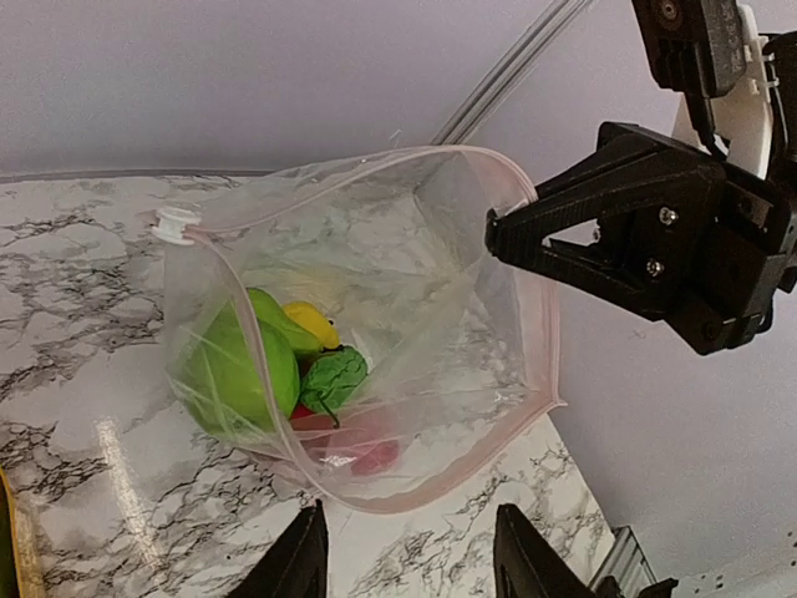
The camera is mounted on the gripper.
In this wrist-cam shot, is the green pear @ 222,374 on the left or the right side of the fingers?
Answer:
left
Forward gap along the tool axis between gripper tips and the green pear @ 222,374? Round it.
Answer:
13 centimeters
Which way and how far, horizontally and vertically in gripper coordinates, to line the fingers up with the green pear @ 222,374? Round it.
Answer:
left 11 centimeters, down 4 centimeters
